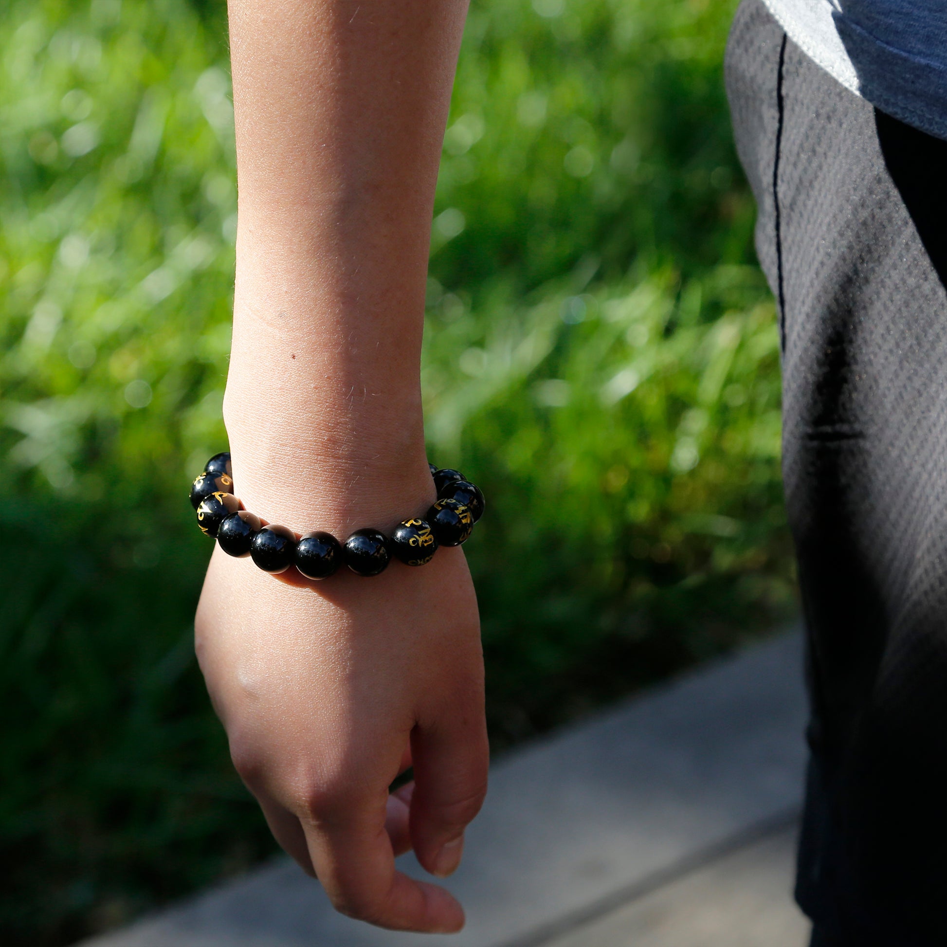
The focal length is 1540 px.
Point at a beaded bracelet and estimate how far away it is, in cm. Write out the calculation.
Position in the image: (324, 544)
Opposite edges: (199, 525), (469, 530)
Size in the image = sqrt((469 - 199)**2 + (530 - 525)**2) = 270 px
True size ~ 7.3 cm
Depth = focal length * true size / size in the image = 1540 * 7.3 / 270 = 41.6 cm
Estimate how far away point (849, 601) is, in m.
0.487
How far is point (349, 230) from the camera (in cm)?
39.7
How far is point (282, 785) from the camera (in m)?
0.422
